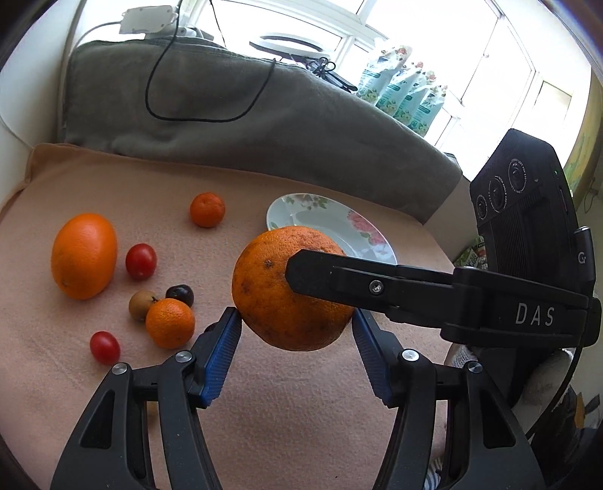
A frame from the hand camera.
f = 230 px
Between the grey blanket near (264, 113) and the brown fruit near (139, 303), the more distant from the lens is the grey blanket.
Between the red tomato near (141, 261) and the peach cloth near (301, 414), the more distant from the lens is the red tomato.
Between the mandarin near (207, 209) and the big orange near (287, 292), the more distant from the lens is the mandarin.
